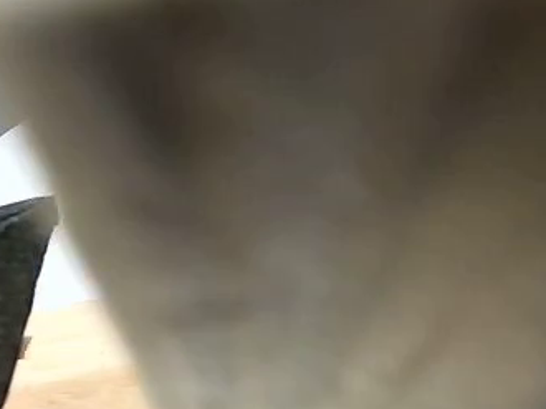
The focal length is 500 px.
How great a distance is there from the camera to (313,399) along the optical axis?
66 mm

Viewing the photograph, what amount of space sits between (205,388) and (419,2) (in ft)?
0.164

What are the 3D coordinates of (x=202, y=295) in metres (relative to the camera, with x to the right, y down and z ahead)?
(-0.007, 0.010, 0.053)

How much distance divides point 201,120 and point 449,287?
0.094ft

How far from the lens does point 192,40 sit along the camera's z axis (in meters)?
0.040

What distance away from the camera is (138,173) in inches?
1.76

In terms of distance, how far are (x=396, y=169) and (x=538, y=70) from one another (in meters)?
0.013

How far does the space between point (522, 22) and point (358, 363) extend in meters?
0.039

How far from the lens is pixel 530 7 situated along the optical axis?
0.126 ft

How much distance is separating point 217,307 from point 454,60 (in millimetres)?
34

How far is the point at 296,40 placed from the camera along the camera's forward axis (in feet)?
0.131

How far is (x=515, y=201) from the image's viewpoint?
0.043m

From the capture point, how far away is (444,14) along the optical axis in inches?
1.56

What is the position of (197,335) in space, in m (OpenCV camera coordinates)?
(-0.008, 0.015, 0.056)

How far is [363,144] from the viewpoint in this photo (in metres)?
0.043

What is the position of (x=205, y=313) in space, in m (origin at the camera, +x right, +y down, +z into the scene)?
(-0.007, 0.012, 0.054)

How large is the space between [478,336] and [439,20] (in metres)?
0.032

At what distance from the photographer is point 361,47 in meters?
0.040
